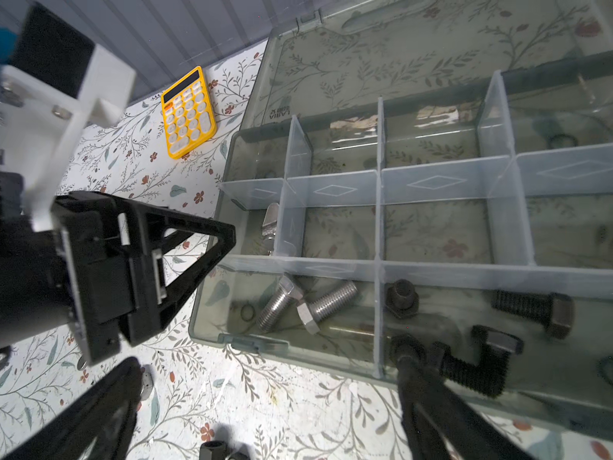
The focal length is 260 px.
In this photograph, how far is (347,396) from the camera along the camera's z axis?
0.666 feet

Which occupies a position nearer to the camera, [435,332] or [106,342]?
[106,342]

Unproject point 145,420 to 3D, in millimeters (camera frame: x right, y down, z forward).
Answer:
(-162, 180, 242)

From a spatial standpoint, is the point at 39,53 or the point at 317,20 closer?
the point at 39,53

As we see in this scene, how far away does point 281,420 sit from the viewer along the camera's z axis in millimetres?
210

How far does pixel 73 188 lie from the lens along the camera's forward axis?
17.24 inches

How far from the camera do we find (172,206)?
0.332 m

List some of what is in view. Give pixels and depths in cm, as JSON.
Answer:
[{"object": "yellow calculator", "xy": [187, 113], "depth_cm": 36.7}]

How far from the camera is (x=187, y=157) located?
0.356m

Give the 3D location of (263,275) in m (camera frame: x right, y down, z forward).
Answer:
(-0.045, 0.042, 0.255)

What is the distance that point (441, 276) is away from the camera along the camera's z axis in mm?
178

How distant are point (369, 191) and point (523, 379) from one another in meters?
0.145

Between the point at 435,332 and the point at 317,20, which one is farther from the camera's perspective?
the point at 317,20

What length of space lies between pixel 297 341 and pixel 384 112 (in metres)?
0.197

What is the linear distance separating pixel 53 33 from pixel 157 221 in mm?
90

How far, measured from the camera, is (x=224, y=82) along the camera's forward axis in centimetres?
38.6

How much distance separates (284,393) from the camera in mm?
215

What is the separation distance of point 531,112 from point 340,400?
0.851 ft
